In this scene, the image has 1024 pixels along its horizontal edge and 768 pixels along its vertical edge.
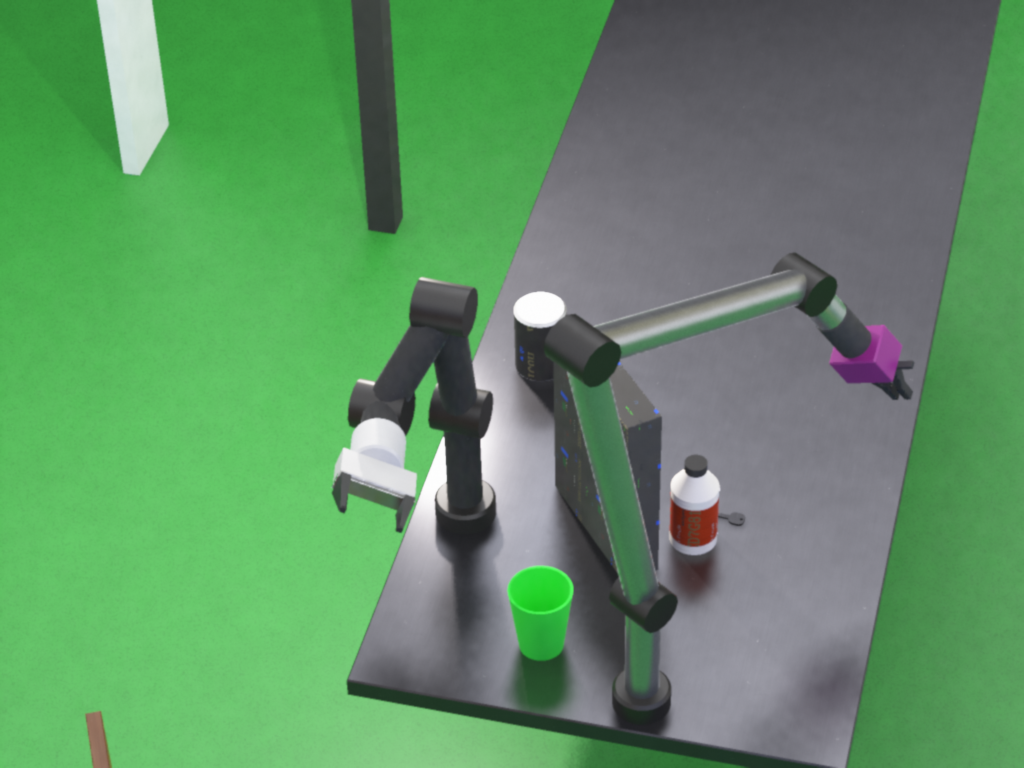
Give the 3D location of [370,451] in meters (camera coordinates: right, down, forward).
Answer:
(-0.171, 0.081, 3.119)

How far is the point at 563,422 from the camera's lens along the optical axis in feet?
11.145

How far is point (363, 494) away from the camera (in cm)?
308.7

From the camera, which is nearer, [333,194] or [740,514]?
[740,514]

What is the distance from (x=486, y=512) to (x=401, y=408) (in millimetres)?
286

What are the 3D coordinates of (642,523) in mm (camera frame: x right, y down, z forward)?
(150, 160, 2966)

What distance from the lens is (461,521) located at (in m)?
3.426

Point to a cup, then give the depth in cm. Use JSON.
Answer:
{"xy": [540, 610], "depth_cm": 330.1}

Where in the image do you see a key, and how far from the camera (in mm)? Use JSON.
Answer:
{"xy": [733, 518], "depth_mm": 3454}

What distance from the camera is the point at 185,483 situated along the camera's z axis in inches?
174.71

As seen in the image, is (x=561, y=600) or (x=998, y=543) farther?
(x=998, y=543)

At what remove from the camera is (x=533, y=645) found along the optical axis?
10.686ft

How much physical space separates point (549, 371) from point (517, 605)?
52.8cm

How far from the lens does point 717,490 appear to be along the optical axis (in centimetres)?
335.9

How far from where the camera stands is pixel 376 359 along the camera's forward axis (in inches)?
183.59

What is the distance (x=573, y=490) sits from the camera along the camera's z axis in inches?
135.69

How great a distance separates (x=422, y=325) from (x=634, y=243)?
2.619 feet

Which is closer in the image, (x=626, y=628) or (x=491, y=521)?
(x=626, y=628)

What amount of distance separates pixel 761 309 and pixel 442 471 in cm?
69.9
